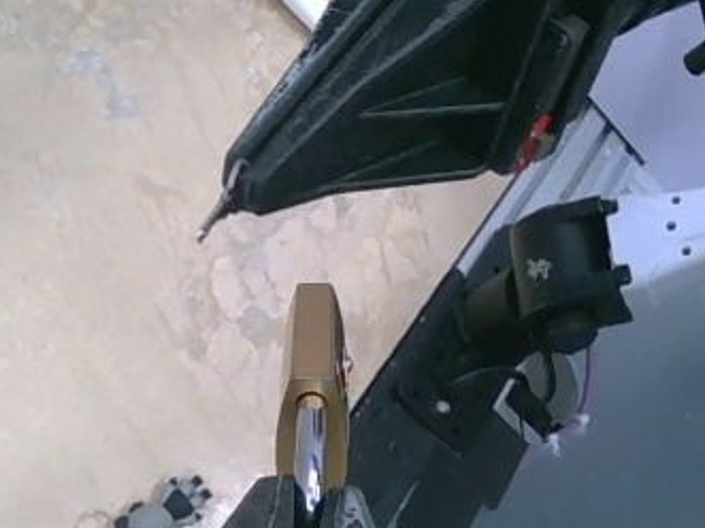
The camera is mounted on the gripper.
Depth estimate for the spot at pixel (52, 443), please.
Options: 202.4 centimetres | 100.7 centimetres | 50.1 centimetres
50.1 centimetres
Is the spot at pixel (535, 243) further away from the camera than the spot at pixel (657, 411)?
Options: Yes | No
No
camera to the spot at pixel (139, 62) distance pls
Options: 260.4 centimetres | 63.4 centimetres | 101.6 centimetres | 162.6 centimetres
63.4 centimetres
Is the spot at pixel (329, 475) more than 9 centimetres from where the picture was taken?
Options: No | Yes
Yes
